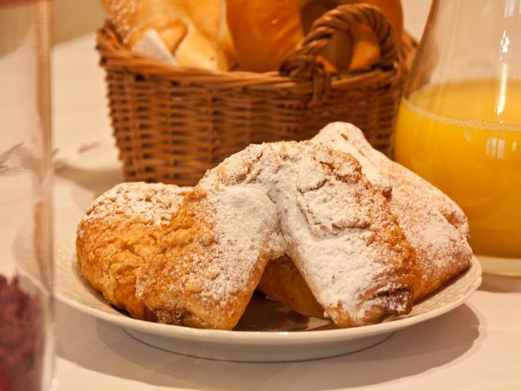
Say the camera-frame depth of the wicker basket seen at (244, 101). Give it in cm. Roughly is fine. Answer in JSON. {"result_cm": 75}
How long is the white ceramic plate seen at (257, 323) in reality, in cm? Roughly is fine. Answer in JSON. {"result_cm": 20}
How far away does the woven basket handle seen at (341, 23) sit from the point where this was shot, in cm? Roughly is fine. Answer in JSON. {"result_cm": 72}
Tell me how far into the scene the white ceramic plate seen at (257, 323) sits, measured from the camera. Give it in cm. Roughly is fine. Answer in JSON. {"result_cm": 60}
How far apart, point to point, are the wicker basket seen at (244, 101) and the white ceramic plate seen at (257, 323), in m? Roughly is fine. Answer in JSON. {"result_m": 0.19}
